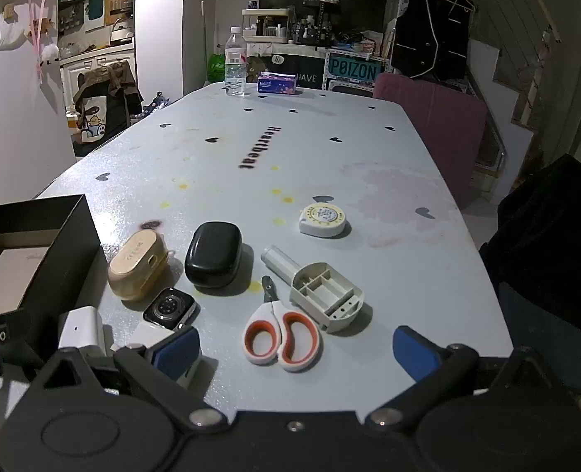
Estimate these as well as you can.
Prompt: Quick one: depth of the surface at (122, 170)? Answer in a sentence.
Response: The estimated depth of the surface at (122, 170) from the camera is 46.4 centimeters.

Prompt: Where along the depth axis is the surface at (415, 411), counting from the camera? Answer in a sentence.
Response: From where the picture was taken, the surface at (415, 411) is about 5.3 centimeters away.

Prompt: What distance separates the surface at (388, 32) from the camera? Answer in a sentence.
Response: Relative to the camera, the surface at (388, 32) sits at a depth of 169.3 centimeters.

Prompt: Report the depth value at the surface at (463, 337). Tell me briefly.
Response: The surface at (463, 337) is at a depth of 25.1 centimeters.

Prompt: Which is closer: the surface at (374, 64), the surface at (453, 52)? Answer in a sentence.
Response: Checking the surface at (374, 64) against the surface at (453, 52), the one with less depth is the surface at (453, 52).

Prompt: Say the depth of the surface at (47, 174). Answer in a sentence.
Response: From the lens, the surface at (47, 174) is about 104.3 centimeters away.

